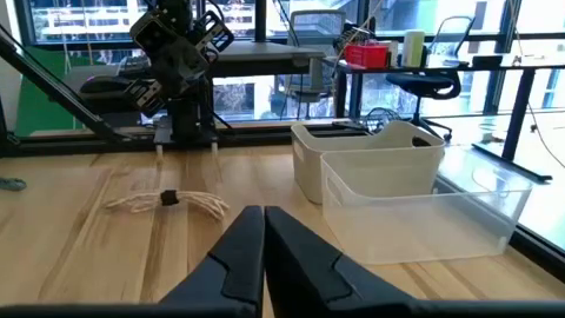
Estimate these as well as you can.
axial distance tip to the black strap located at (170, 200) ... 36.8 cm.
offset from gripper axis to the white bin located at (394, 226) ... 15.4 cm right, 14.7 cm down.
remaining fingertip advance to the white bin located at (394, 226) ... 23.9 cm.
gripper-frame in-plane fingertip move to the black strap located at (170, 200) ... 9.4 cm left, 18.5 cm down.
